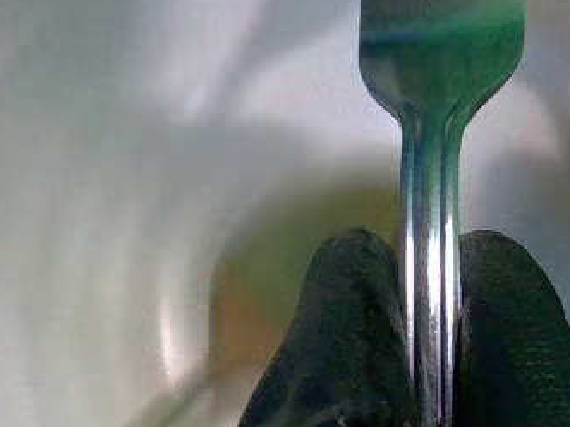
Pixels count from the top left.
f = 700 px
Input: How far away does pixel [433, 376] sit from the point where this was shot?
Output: About 2.9 in from the camera.
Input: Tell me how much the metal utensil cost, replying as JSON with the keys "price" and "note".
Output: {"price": null, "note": "The price can't be told from the photo."}
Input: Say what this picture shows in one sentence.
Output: A close-up of a shiny metal utensil held upright between two dark gripper fingers against a blurred, pale background.
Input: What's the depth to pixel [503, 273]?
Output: Pixel [503, 273] sits about 3.1 in away.
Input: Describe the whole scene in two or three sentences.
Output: Two dark gripper fingertips hold the ridged handle of a shiny metal utensil, whose wider top has a green tint and runs out of the frame. The background is very blurry, with pale grey and white tones and a patch of olive green and orange behind the gripper.
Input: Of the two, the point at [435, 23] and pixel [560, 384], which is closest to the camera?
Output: The nearer one is pixel [560, 384].
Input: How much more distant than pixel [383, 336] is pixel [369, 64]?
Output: 1.3 in.
